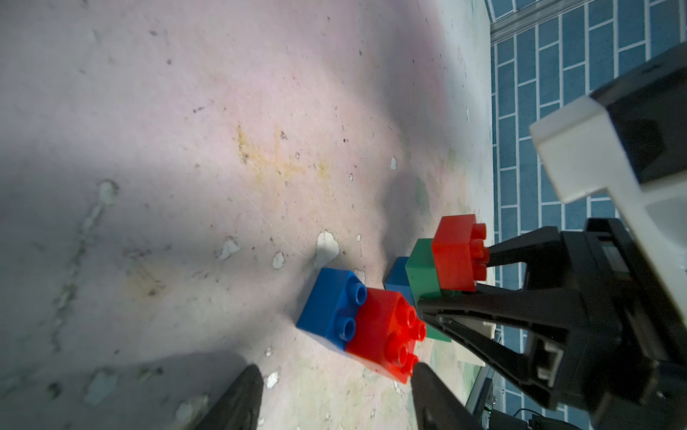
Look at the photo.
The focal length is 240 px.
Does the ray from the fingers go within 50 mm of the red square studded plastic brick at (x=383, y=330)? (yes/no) yes
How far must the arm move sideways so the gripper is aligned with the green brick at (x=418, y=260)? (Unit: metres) right 0.054 m
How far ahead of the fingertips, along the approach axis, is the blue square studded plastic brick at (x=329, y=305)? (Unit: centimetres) about 1.9 cm
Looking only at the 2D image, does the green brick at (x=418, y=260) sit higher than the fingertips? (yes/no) yes
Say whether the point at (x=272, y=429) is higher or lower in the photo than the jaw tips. lower
